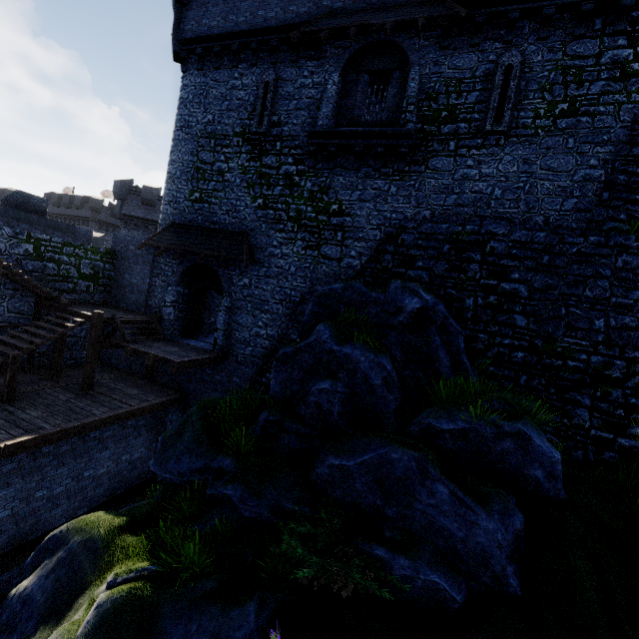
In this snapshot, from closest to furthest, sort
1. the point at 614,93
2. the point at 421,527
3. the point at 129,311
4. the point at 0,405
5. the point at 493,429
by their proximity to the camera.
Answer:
the point at 421,527 < the point at 493,429 < the point at 614,93 < the point at 0,405 < the point at 129,311

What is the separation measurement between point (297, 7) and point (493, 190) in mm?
11006

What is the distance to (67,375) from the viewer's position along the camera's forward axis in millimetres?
14406

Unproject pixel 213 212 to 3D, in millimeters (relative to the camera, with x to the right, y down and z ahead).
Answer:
(-4945, -4992, 14859)

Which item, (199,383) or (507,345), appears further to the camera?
(199,383)

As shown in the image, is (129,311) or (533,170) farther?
(129,311)

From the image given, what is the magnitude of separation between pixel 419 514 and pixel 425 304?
5.34 metres

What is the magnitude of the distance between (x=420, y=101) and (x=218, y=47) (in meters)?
9.77

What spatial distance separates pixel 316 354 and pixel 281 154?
30.9 feet

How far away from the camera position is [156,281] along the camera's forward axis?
1602 centimetres

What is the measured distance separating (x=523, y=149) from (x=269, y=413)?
11.8 m

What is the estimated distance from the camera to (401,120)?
11.7 meters

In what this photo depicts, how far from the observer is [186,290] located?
53.1 feet

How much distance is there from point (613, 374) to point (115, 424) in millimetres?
16775

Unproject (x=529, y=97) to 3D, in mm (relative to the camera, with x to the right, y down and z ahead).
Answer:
(6907, -7301, 10500)

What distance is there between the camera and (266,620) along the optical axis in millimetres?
6207

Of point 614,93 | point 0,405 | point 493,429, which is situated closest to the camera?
point 493,429

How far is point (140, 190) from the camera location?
3488cm

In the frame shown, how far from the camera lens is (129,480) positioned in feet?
45.0

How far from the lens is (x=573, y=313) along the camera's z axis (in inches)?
374

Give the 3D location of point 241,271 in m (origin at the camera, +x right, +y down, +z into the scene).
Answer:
(-3.51, -2.17, 14.29)

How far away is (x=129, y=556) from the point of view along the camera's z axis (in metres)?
7.13
